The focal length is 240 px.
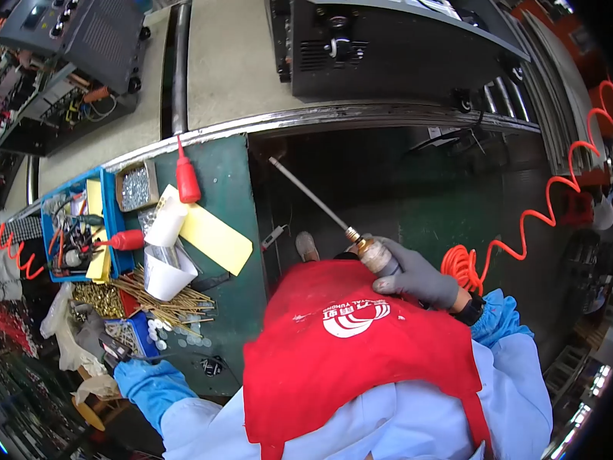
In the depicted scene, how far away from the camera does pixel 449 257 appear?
0.40 m

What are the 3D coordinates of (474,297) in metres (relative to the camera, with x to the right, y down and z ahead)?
(0.268, 0.106, 0.291)

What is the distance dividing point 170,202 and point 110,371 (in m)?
0.40

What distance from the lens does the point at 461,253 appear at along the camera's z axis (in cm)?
39.4

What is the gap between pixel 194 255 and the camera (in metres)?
0.50

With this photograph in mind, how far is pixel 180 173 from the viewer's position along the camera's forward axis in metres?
0.45

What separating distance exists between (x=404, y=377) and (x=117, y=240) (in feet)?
1.83

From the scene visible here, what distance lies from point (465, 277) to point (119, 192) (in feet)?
2.65

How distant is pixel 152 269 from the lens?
1.366 feet

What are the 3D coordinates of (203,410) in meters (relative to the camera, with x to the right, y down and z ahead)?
(-0.131, 0.245, 0.225)

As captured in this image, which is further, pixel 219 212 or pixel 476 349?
pixel 219 212

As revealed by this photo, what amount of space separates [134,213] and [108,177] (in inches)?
4.68

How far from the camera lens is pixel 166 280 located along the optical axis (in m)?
0.44

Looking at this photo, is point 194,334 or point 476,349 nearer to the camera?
point 476,349

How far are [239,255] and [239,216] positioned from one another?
0.09 metres

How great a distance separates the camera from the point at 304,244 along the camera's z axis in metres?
1.25

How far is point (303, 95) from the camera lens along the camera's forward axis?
1.651ft

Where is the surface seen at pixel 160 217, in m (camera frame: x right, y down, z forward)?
(-0.326, -0.026, 0.457)

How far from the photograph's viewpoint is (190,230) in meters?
0.50

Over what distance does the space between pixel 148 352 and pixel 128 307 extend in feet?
0.44
